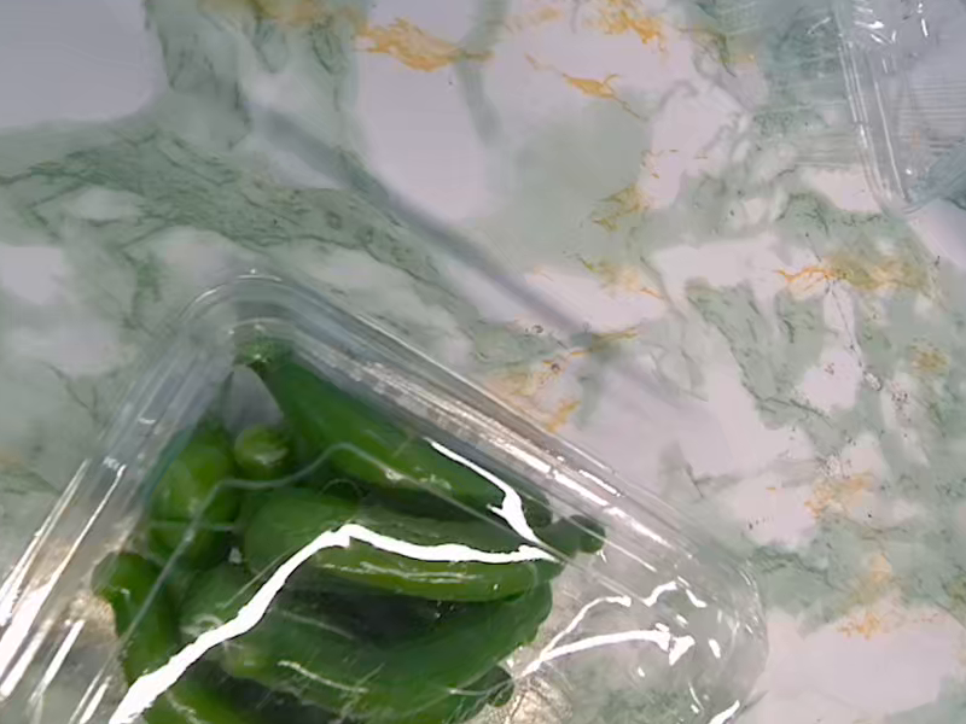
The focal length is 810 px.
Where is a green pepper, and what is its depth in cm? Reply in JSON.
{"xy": [295, 514], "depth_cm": 19.8}
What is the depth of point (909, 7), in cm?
30.0
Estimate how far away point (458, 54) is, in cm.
23.3
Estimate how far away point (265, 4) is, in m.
0.211
